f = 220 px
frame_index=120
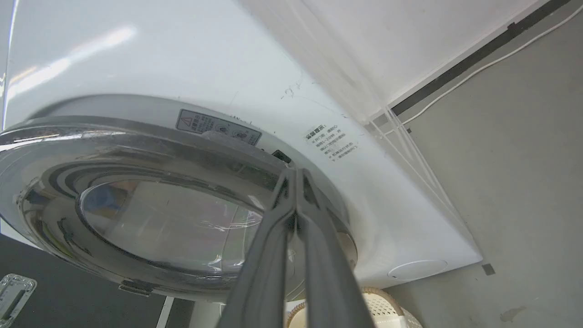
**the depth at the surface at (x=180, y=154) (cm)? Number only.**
15.5

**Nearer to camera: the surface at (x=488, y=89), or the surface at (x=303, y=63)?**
surface at (x=303, y=63)

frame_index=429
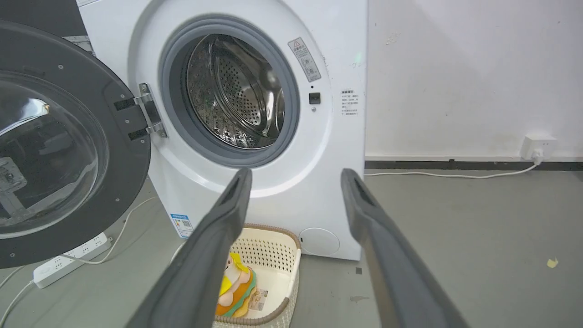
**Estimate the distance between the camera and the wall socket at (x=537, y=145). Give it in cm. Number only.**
81.1

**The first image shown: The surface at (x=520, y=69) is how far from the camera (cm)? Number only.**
58.3

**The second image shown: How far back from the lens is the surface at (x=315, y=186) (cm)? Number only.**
52.6

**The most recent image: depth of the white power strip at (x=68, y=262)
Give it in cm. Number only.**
75.2

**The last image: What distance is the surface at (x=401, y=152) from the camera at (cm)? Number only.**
100.3

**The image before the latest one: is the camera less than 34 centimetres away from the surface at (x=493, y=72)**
nope

